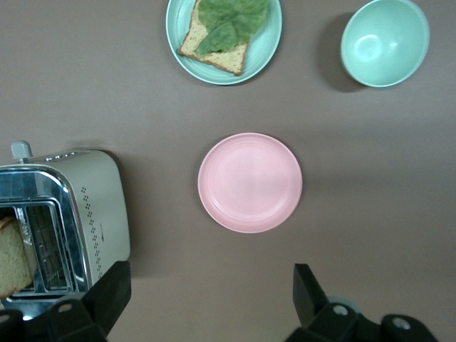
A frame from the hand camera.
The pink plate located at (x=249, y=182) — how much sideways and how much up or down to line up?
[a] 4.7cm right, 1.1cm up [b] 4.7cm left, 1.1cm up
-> [a] 4.7cm right, 1.1cm up
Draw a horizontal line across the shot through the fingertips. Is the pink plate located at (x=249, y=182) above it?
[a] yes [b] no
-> [a] yes
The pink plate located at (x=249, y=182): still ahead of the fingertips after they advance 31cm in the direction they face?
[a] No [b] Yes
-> [b] Yes
